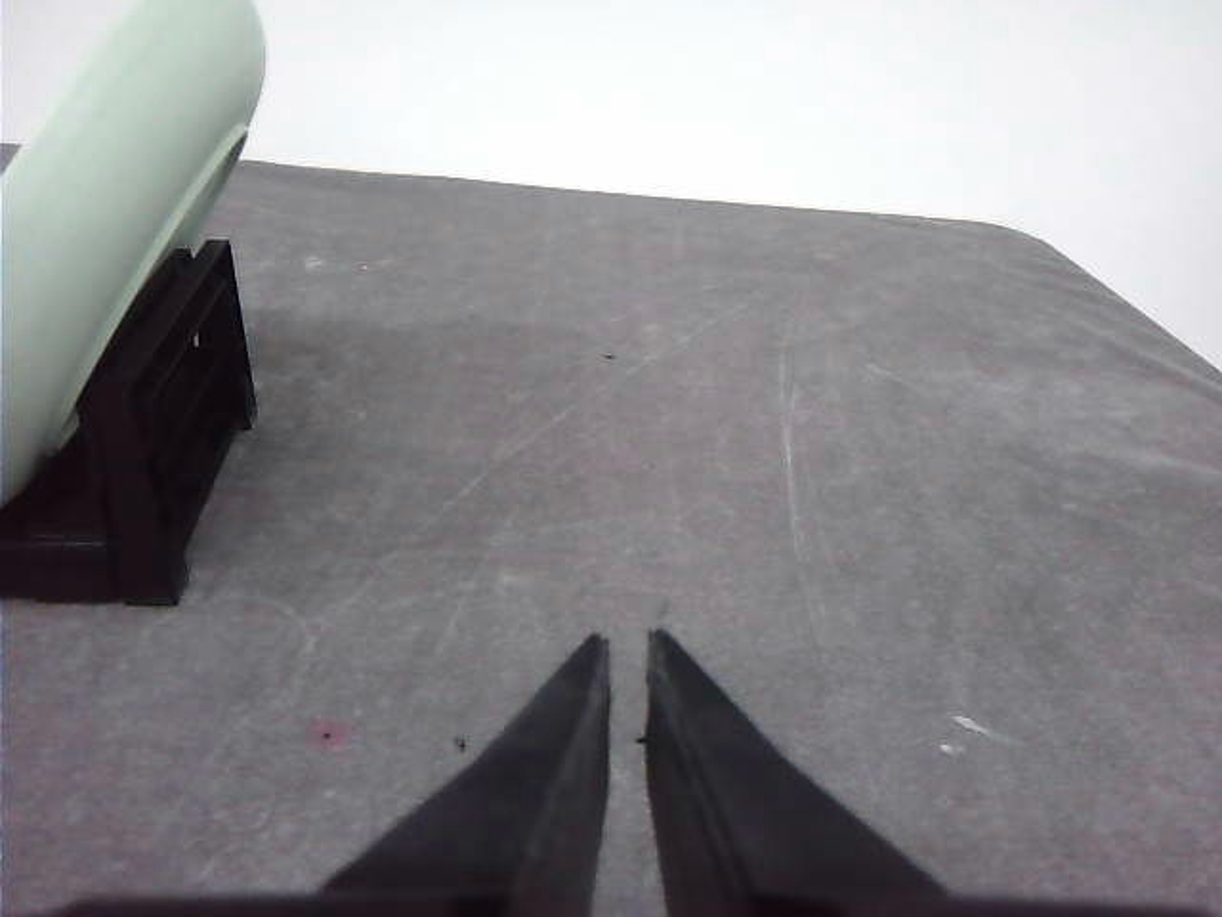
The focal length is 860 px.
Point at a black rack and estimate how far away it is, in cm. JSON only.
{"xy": [100, 526], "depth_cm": 26.6}
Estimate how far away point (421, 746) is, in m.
0.243
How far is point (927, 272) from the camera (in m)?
0.621
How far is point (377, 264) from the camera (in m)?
0.522
